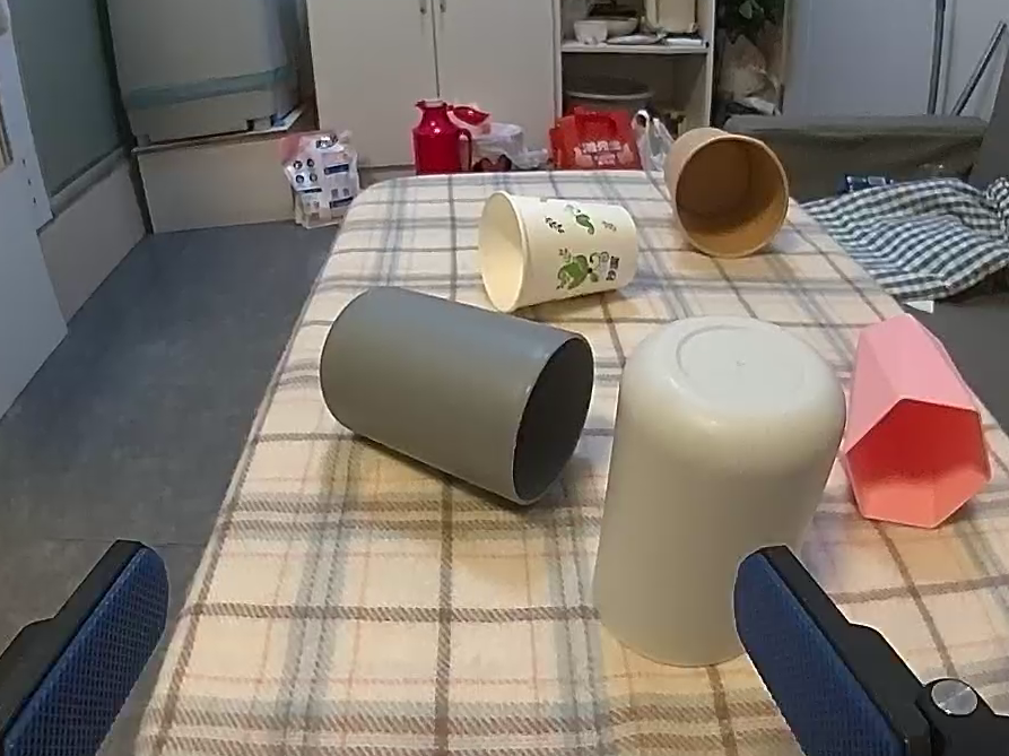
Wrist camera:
Panning a tight window horizontally from the brown paper cup at (729, 182) toward the grey cup at (484, 397): is that a pan to the left or right?
Answer:
Left.
Suppose someone stood far beyond both objects, looking straight back toward the camera. Which would be nearer to them, the brown paper cup at (729, 182) or the grey cup at (484, 397)?
Answer:
The brown paper cup.
Tapping the brown paper cup at (729, 182) on its right edge sends it which way, toward the centre or away from the centre of the image?
Answer:
Toward the centre.
Using a heat-style depth colormap where near is light and far is dark, would the white printed paper cup at (540, 249) or the grey cup at (484, 397) be the darker patch? Answer the white printed paper cup at (540, 249) or the grey cup at (484, 397).
Answer:
The white printed paper cup.
If the photo were rotated 90 degrees clockwise, which would be further right: the grey cup at (484, 397) or the brown paper cup at (729, 182)?
Answer:
The brown paper cup.
